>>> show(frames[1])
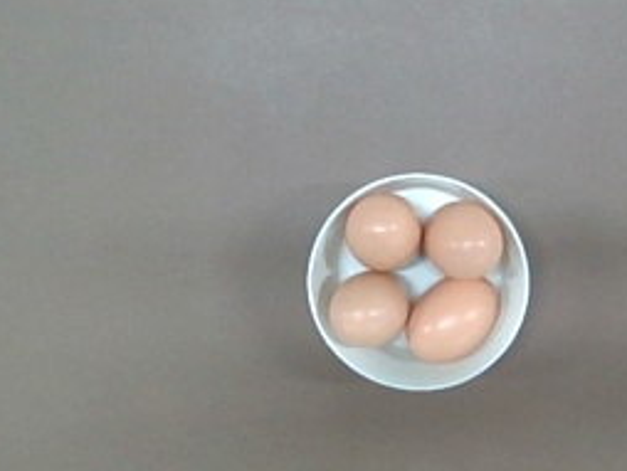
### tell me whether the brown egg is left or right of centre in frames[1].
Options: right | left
right

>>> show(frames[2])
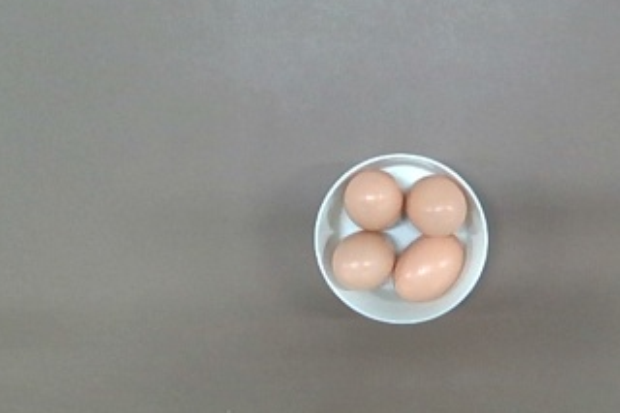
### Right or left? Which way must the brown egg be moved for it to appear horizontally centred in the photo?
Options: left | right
left

